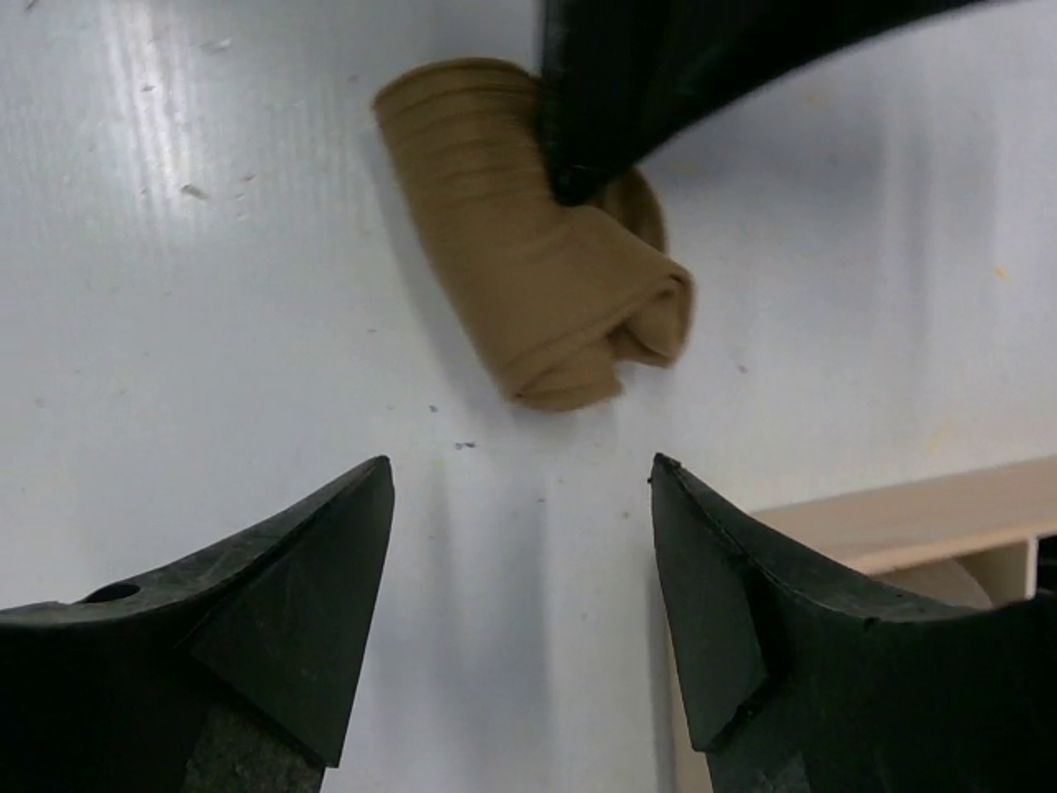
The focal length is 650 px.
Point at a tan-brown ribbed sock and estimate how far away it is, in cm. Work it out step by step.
Location: (564, 293)
Endpoints: (458, 61), (620, 386)
Span in pixels = sqrt((620 - 458)^2 + (386 - 61)^2) = 363 px
Physical span: about 9.6 cm
Distance = focal length * physical span / span in pixels = 650 * 9.6 / 363 = 17.2 cm
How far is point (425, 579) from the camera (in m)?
0.217
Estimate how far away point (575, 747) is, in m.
0.240
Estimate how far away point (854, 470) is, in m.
0.254
